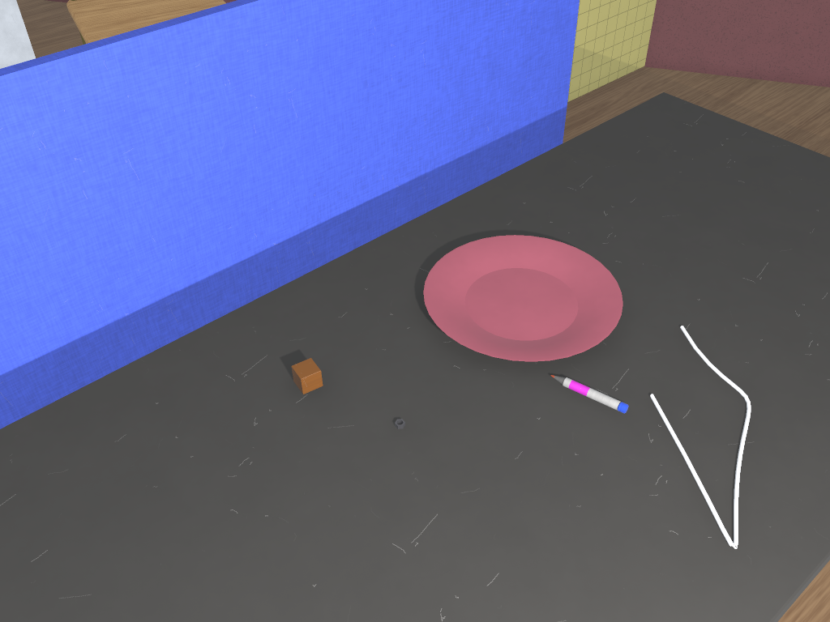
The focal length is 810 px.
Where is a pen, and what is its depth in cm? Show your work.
Pixel: (592, 394)
Edges: (551, 375), (626, 409)
Span in the image = √((626 - 551)² + (409 - 375)²) = 82 px
True span ≈ 8.9 cm
Depth = focal length · true span / span in the image = 810 · 8.9 / 82 = 87.9 cm
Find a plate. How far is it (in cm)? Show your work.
Pixel: (523, 298)
Edges: (423, 292), (622, 304)
Span in the image = √((622 - 423)² + (304 - 292)²) = 199 px
True span ≈ 24.1 cm
Depth = focal length · true span / span in the image = 810 · 24.1 / 199 = 98.1 cm
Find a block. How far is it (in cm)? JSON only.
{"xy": [307, 376], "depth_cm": 87.9}
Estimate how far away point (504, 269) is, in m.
1.050
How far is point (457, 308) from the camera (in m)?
0.986
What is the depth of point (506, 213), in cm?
115.5
